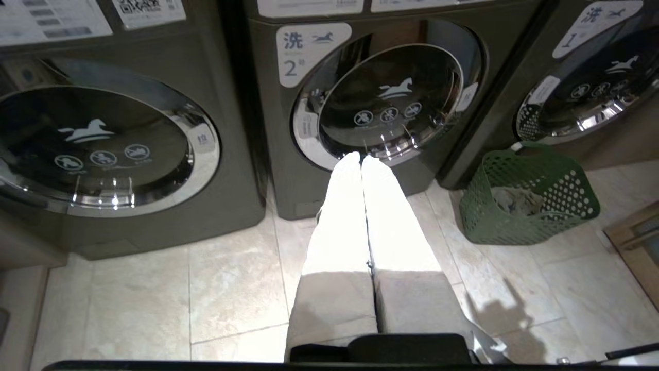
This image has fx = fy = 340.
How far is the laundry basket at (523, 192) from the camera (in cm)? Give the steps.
Real span ≈ 38.7 cm
Endpoints: (510, 149), (539, 242)
Span in the image = √((539 − 510)² + (242 − 149)²) = 97 px
Depth = focal length × real span / span in the image = 340 × 38.7 / 97 = 135.6 cm
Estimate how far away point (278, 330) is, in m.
1.16
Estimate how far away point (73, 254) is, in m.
1.25
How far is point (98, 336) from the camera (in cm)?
111.8
